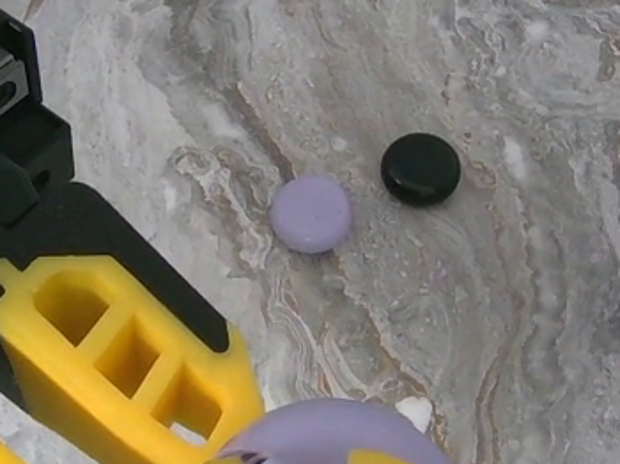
Q: If the photo were cut along a vertical line running between the black puck near 420,169 and the lilac puck near 310,211, which piece would hold the black puck near 420,169, the right or left one?
A: right
Q: If something were placed exactly halfway between the lilac puck near 310,211 and the black puck near 420,169, would it appear to the right of the lilac puck near 310,211?
A: yes
